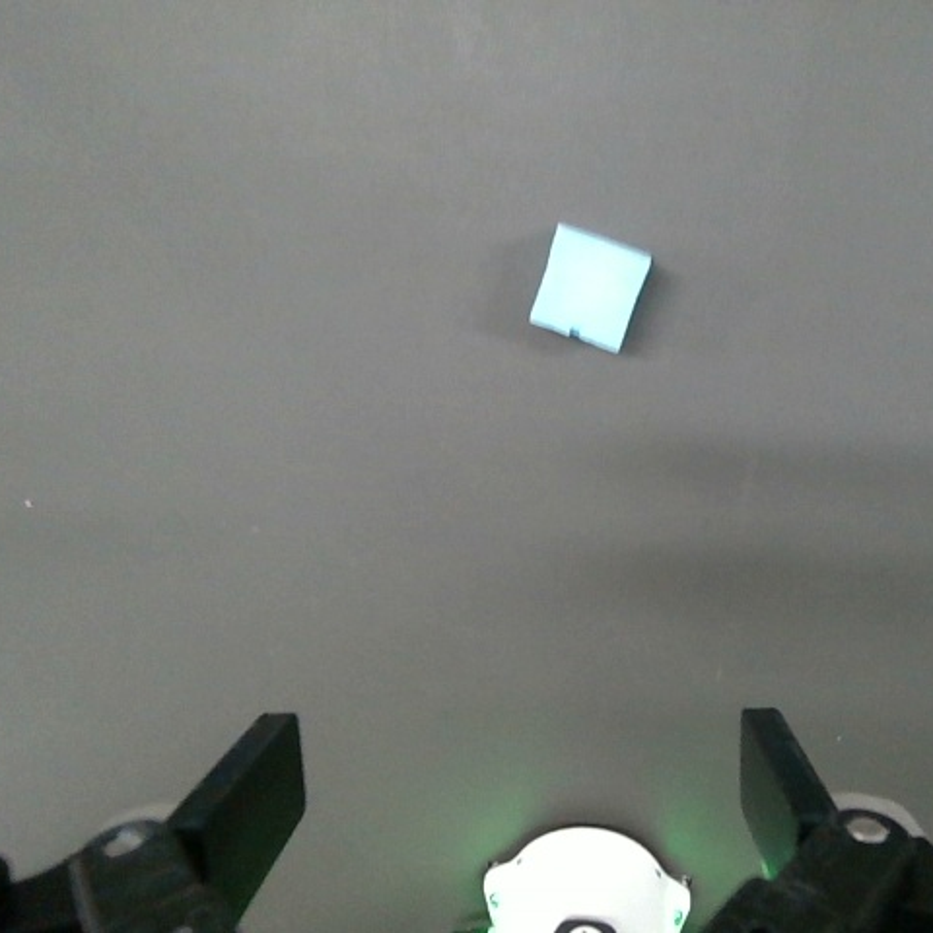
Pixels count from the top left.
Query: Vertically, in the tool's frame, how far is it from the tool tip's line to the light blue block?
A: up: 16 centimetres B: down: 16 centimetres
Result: A
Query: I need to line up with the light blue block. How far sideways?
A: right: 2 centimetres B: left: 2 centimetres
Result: A
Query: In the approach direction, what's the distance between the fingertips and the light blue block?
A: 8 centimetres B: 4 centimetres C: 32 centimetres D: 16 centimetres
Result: C
